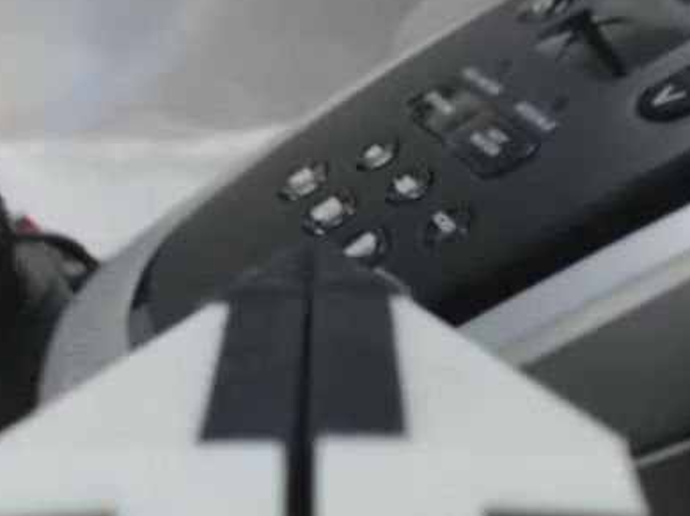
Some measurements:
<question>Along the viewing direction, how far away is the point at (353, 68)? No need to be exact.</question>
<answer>89 cm.</answer>
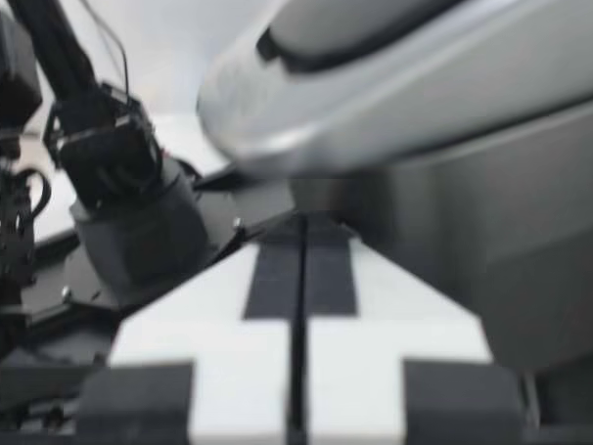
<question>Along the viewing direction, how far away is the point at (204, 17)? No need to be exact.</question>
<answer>84 cm.</answer>
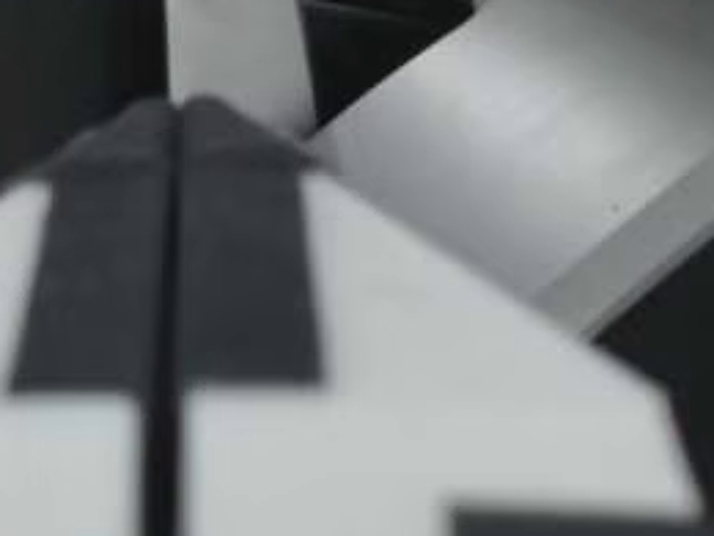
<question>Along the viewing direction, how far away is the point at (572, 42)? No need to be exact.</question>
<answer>27 cm.</answer>
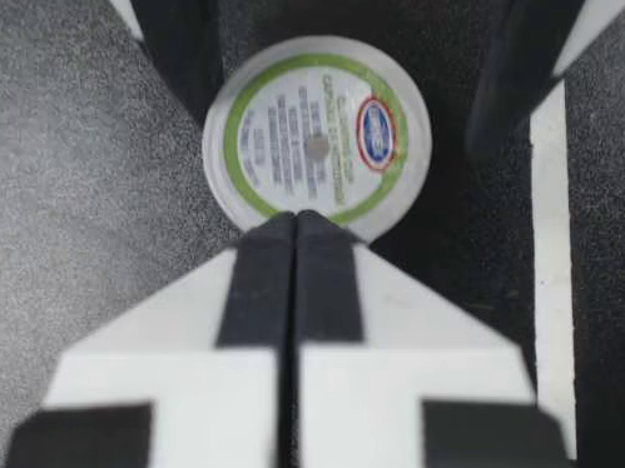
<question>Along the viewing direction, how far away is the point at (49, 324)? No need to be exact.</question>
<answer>21 cm.</answer>
